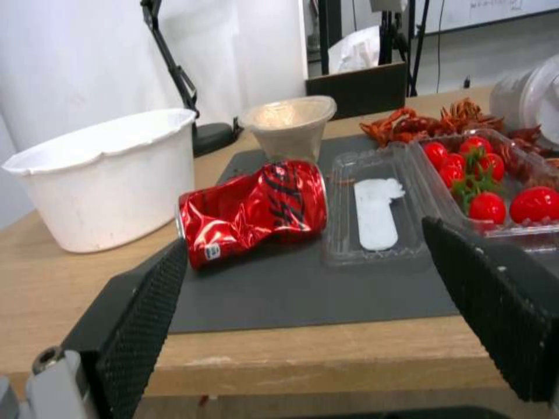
Give me the depth of the round white bowl seen at (103, 184). Give it in inches. Tell me briefly.
=> From the lens, the round white bowl seen at (103, 184) is about 12.1in away.
Let me know the length of the crushed red can. Give it in inches. Tell me briefly.
=> In the real world, the longest dimension of the crushed red can is about 5.3in.
